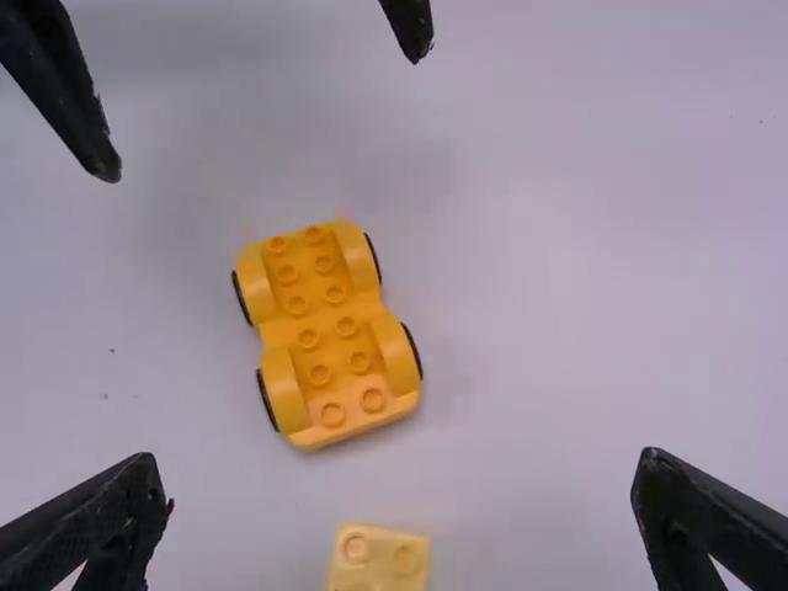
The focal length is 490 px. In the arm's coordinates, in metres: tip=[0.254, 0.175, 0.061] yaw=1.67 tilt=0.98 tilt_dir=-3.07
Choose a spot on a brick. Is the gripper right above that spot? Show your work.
Brick: pixel (379, 560)
Spot straight below the gripper: (392, 527)
Gap right in the picture ~ -0.004 m
Gap up in the picture ~ -0.012 m
Picture right, in the arm's axes = (cos(yaw), sin(yaw)) = (cos(1.67), sin(1.67)) = (-0.099, 0.995)
Picture up, in the arm's axes = (-sin(yaw), cos(yaw)) = (-0.995, -0.099)
Move = gap right * picture right + gap up * picture up = -0.004 * (-0.099, 0.995) + (-0.012) * (-0.995, -0.099) = (0.012, -0.003) m
Target = tip + move = (0.254, 0.175) + (0.012, -0.003) = (0.266, 0.172) m
Length of the move = sqrt(0.012**2 + (-0.003)**2) = 0.012 m
Lined up (within 0.02 m)? 0.012 < 0.02, so yes
